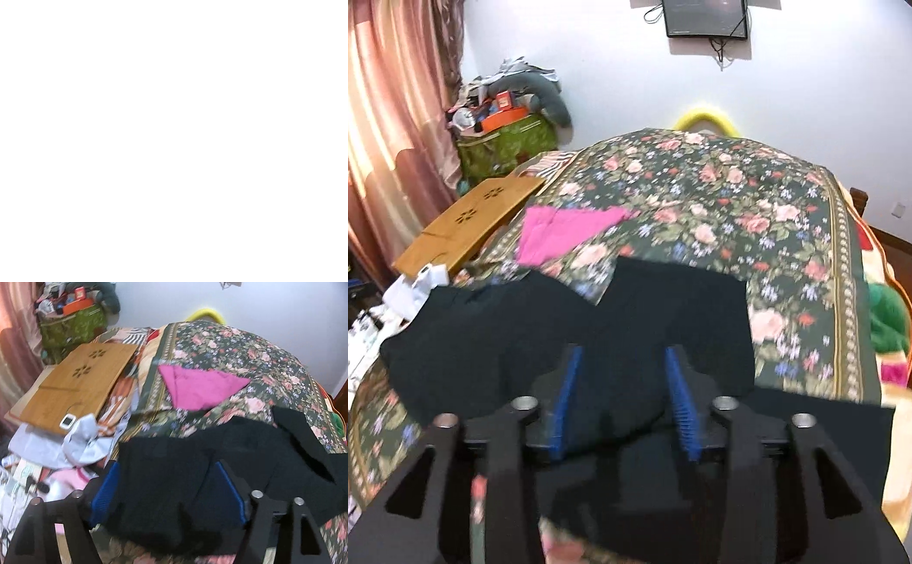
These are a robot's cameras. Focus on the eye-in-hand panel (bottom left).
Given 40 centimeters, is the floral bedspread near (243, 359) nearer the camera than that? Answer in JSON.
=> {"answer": false}
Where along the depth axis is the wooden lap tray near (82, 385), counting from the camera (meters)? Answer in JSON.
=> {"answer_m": 0.461}
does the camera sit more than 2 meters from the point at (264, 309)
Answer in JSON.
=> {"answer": false}
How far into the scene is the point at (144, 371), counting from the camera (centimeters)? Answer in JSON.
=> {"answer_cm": 48.7}
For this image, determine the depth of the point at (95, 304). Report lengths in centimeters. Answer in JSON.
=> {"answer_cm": 98.6}
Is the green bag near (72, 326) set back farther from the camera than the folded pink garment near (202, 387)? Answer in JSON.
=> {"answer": true}
